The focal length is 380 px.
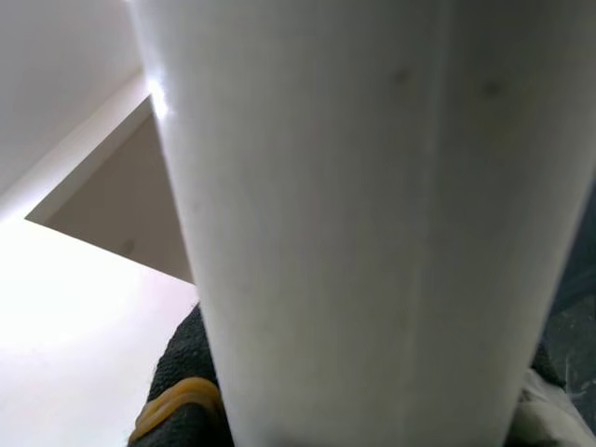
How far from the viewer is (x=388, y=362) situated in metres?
0.06

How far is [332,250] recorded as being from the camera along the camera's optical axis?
0.160ft

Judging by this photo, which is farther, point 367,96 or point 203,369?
point 203,369

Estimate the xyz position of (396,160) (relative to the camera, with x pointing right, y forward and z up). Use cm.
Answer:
(1.2, 4.3, 0.7)

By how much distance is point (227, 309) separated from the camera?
6.0cm

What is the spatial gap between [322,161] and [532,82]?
2.4 cm

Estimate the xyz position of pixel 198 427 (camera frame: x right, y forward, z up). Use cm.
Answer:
(-1.6, 6.2, -3.4)

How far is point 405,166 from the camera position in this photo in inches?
1.71

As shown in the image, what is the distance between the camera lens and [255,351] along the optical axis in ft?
0.20

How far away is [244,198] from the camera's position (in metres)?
0.05

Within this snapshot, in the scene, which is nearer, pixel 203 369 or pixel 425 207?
pixel 425 207

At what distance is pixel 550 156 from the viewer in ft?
0.15

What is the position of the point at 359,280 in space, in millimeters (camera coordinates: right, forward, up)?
(9, 50, -8)

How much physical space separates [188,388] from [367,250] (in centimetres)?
4.2

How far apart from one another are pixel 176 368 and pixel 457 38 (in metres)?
0.07

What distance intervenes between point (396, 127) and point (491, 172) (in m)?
0.01

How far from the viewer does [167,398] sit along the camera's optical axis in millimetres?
64

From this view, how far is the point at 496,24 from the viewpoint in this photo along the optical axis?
3.8 centimetres
